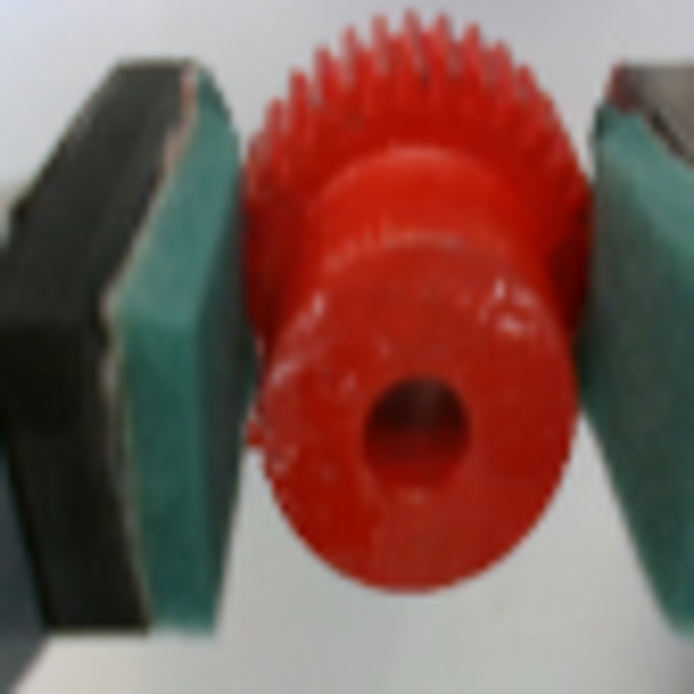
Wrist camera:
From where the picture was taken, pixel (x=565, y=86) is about 262 mm away.
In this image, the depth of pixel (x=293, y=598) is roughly 314 mm.
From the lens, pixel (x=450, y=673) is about 341 mm away.
